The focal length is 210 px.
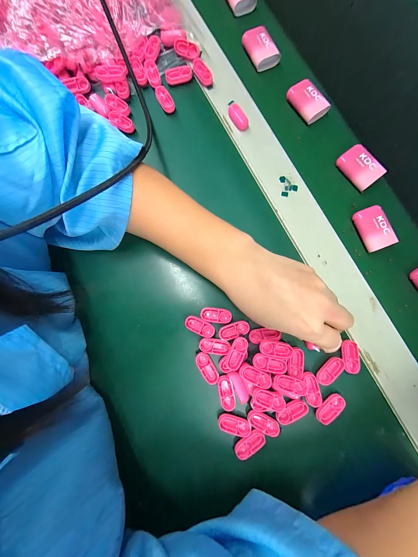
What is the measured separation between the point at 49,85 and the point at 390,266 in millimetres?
371

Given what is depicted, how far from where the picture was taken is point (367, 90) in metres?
0.449

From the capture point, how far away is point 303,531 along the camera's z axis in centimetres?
16.2

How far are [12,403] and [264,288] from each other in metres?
0.195

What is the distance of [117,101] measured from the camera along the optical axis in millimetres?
268

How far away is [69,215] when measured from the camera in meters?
0.185

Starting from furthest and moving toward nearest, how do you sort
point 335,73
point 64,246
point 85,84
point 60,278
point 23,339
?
point 335,73
point 85,84
point 64,246
point 60,278
point 23,339

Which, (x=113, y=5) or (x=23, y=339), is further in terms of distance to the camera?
(x=113, y=5)

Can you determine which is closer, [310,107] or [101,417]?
[101,417]

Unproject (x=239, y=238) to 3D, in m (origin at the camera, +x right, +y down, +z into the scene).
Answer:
(0.026, -0.035, 0.184)

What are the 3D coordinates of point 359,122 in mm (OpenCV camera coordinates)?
(348, -363, 497)

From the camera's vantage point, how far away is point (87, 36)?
0.247m

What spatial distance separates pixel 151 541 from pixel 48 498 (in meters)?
0.092

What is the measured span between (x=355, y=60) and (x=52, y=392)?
69.7 cm

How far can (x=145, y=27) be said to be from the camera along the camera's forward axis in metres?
0.247

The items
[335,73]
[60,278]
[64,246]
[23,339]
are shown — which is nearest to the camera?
[23,339]

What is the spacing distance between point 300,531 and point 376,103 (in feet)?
2.314

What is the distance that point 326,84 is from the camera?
17.77 inches

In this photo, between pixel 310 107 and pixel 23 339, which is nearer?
pixel 23 339

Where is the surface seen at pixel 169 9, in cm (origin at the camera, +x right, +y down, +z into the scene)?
(-4.9, -33.0, 26.3)

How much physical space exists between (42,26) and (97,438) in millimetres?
436

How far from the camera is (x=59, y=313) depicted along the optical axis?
0.210 meters

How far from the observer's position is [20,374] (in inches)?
5.98
